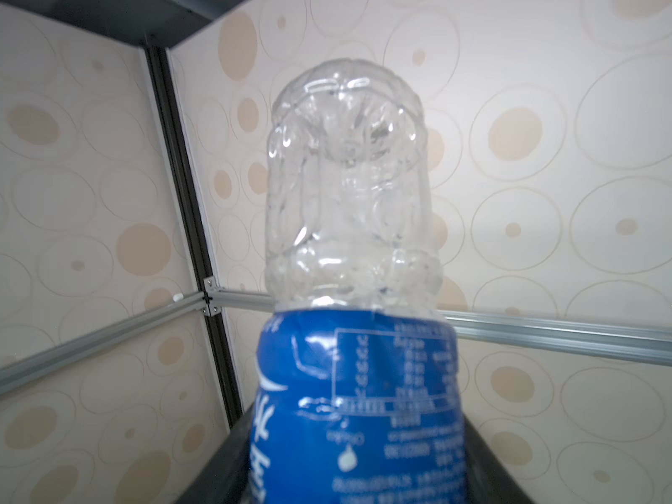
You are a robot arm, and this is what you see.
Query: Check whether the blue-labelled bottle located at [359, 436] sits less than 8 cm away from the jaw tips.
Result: yes
